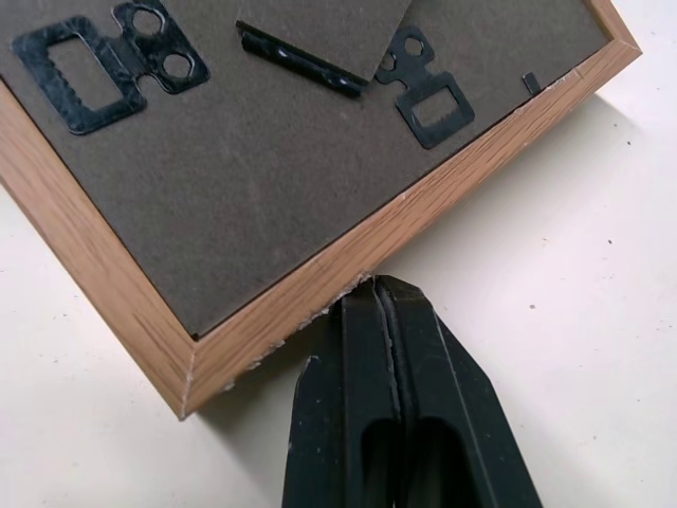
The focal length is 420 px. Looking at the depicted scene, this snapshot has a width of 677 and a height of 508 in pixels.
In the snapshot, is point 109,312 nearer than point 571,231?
Yes

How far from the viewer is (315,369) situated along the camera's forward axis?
0.220 ft

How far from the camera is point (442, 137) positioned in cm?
10.5

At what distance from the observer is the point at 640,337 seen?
119mm

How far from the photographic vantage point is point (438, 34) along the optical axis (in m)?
0.112

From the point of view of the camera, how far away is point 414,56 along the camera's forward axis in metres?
0.108

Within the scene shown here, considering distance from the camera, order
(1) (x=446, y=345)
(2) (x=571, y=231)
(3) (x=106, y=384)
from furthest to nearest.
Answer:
1. (2) (x=571, y=231)
2. (3) (x=106, y=384)
3. (1) (x=446, y=345)

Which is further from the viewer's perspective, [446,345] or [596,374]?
[596,374]

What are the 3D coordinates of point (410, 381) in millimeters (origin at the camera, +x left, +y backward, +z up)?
(-11, -62, -19)

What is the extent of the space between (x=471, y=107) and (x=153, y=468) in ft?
0.376

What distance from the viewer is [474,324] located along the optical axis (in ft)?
0.368

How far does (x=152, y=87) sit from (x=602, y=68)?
0.438ft

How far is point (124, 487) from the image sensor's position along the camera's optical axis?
84 millimetres

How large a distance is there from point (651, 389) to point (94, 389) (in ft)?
0.465

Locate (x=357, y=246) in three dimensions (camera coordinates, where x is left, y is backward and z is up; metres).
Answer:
(-0.005, -0.088, 0.001)

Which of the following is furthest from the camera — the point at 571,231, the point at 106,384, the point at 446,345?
the point at 571,231

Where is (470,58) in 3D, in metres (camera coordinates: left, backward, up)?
(-0.037, -0.114, 0.054)

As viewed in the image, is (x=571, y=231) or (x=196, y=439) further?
(x=571, y=231)

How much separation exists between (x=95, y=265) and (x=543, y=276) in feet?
0.375

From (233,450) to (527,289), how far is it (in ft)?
0.291

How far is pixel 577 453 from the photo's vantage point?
0.339 ft

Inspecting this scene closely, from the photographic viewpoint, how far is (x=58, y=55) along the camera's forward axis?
83 mm

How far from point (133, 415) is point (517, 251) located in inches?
4.33
